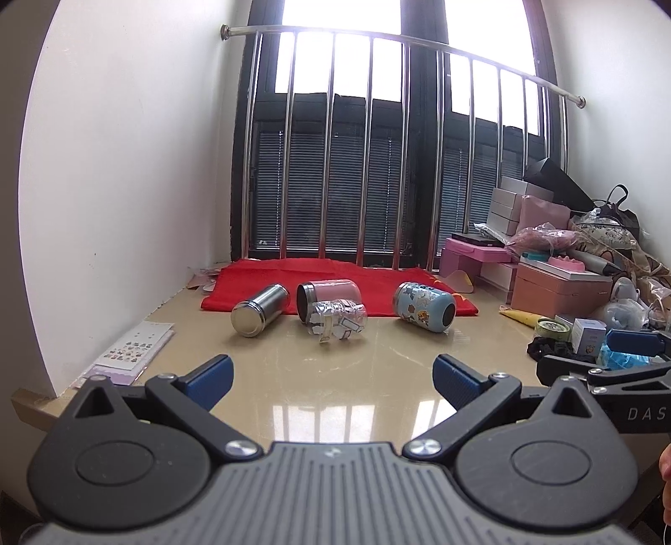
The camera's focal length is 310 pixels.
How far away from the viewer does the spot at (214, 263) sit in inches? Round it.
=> 43 inches
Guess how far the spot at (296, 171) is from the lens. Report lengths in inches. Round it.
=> 41 inches
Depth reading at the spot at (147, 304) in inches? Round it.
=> 23 inches
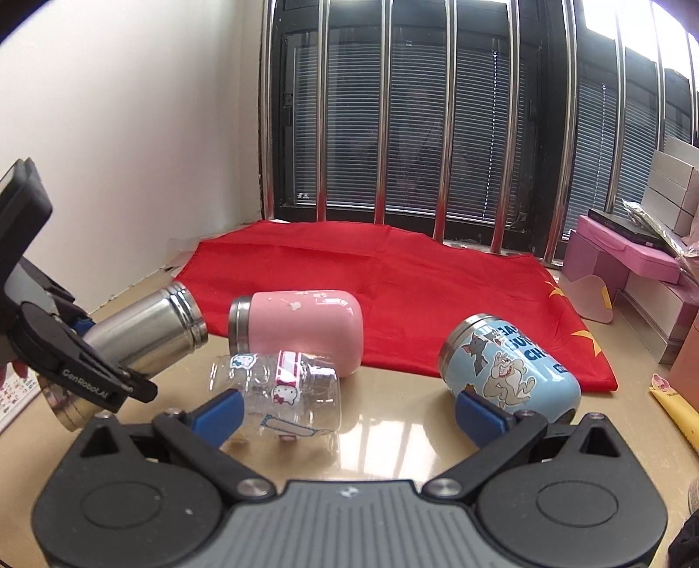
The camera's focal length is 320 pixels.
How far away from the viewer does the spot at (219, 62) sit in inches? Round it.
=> 22 inches
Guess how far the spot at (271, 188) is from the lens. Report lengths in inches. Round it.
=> 27 inches
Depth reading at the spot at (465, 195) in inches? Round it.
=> 26 inches
